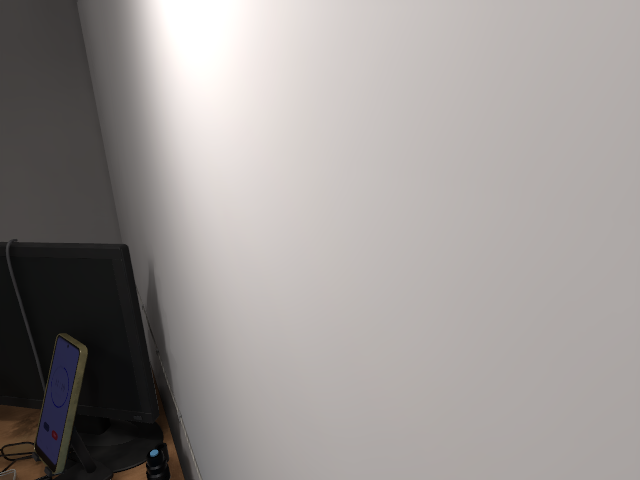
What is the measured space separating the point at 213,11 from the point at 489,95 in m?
0.149

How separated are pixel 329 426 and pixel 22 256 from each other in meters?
0.653

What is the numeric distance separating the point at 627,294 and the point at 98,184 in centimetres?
158.7

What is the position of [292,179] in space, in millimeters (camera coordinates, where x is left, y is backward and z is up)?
(8, -142, 19)

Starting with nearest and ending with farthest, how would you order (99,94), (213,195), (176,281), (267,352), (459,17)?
1. (459,17)
2. (267,352)
3. (213,195)
4. (176,281)
5. (99,94)

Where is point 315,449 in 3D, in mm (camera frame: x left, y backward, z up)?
(2, -168, -76)

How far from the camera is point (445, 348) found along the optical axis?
0.292 ft

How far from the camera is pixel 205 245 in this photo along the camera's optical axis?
11.09 inches

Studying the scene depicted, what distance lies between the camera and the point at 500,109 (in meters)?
0.067

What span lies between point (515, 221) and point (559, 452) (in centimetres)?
3.5

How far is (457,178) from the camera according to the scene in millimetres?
78

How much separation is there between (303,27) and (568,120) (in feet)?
0.259

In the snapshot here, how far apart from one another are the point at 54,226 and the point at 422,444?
5.143 feet

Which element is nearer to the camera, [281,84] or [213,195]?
[281,84]

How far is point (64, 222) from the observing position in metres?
1.433

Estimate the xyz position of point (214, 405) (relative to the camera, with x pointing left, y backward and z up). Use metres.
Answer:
(0.084, -0.366, -0.131)

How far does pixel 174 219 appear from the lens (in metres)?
0.378

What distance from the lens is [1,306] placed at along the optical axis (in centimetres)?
68.9

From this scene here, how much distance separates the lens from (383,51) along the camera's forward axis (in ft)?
0.294

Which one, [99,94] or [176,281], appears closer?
[176,281]

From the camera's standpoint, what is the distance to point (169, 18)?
257 millimetres

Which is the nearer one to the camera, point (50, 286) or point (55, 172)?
point (50, 286)

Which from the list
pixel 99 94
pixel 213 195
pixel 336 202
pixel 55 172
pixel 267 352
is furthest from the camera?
pixel 55 172
